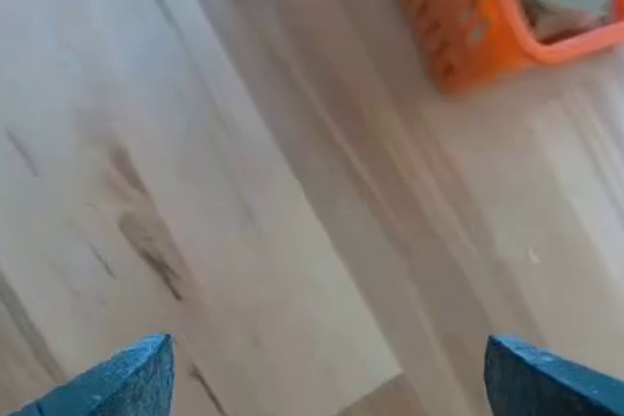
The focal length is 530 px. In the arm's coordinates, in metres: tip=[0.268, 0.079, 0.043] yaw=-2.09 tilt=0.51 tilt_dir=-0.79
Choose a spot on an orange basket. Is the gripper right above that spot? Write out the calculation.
Orange basket: pixel (480, 45)
Where the gripper would land: (292, 347)
Offset right in the image ≈ 0.048 m
Offset up in the image ≈ 0.086 m
Image right, in the arm's axes = (cos(yaw), sin(yaw)) = (cos(-2.09), sin(-2.09)) = (-0.496, -0.868)
Image up, in the arm's axes = (-sin(yaw), cos(yaw)) = (0.868, -0.496)
Move = offset right * image right + offset up * image up = 0.048 * (-0.496, -0.868) + 0.086 * (0.868, -0.496) = (0.051, -0.084) m
Goal = tip + move = (0.268, 0.079) + (0.051, -0.084) = (0.319, -0.005) m
Length of the move = sqrt(0.051^2 + (-0.084)^2) = 0.098 m
Lined up (within 0.02 m)? 0.098 >= 0.02, so no
